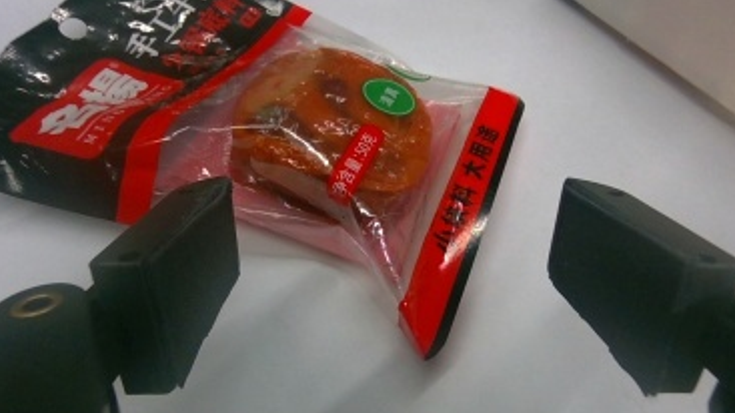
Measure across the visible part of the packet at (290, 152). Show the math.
True size ~ 15.2 cm
Edge pixels: (12, 43), (482, 227)
Size in the image = sqrt((482 - 12)**2 + (227 - 43)**2) = 505 px
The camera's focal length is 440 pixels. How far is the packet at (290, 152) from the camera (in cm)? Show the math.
Distance from the camera = focal length * true size / size in the image = 440 * 15.2 / 505 = 13.2 cm
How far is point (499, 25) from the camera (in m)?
0.20
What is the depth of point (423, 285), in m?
0.11
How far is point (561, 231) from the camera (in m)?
0.09
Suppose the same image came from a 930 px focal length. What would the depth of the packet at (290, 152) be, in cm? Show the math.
Distance from the camera = focal length * true size / size in the image = 930 * 15.2 / 505 = 28.0 cm
